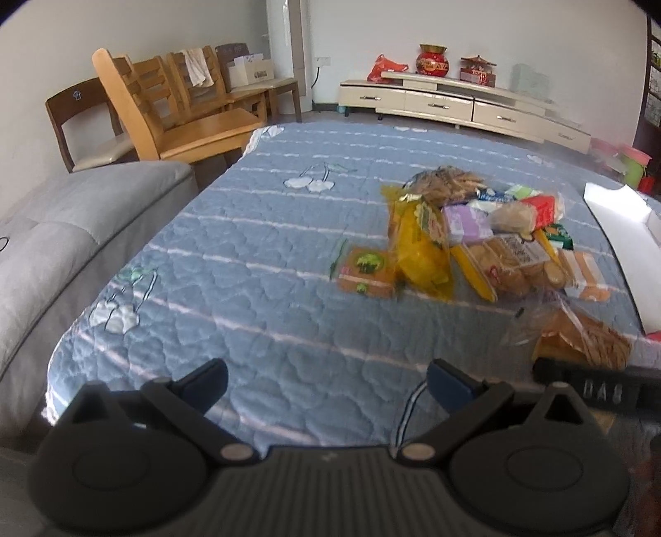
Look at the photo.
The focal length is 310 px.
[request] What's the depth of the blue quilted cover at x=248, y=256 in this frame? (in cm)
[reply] 27 centimeters
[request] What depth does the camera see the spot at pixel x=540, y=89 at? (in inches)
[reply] 62 inches
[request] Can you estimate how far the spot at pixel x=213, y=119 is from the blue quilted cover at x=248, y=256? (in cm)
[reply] 100 centimeters
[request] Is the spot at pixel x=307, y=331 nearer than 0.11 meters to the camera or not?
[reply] no
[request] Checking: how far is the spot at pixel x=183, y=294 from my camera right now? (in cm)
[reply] 24 centimeters
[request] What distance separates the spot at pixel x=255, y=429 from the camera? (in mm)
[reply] 159 millimeters
